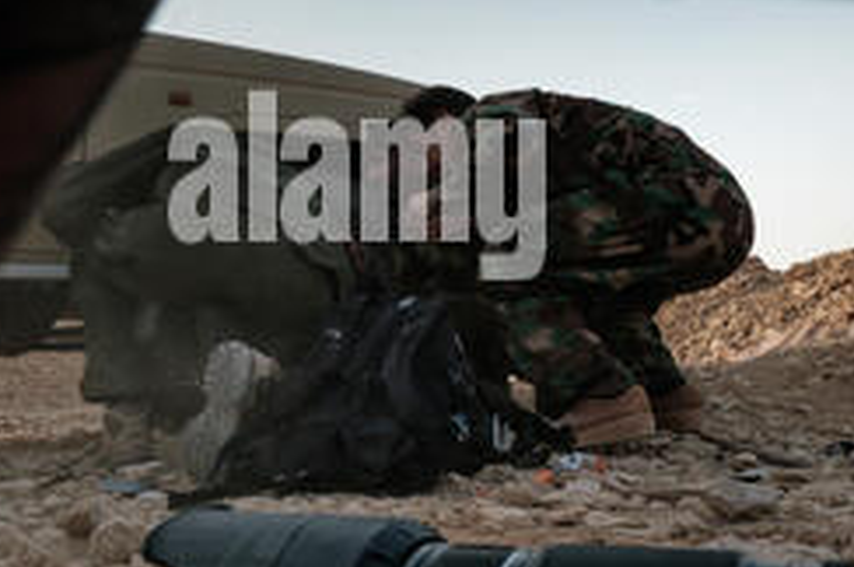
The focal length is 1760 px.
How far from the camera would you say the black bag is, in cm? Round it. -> 289
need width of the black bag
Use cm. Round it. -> 33
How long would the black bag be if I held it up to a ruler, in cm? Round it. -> 58
